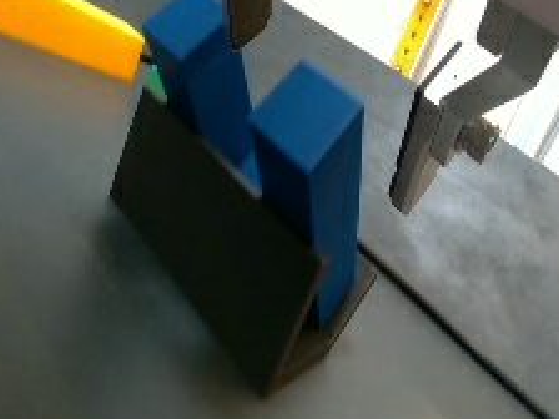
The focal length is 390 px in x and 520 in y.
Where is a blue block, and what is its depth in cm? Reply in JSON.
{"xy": [308, 133], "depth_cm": 13.3}
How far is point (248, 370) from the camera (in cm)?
15.7
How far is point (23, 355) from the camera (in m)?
0.112
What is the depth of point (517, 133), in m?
0.497
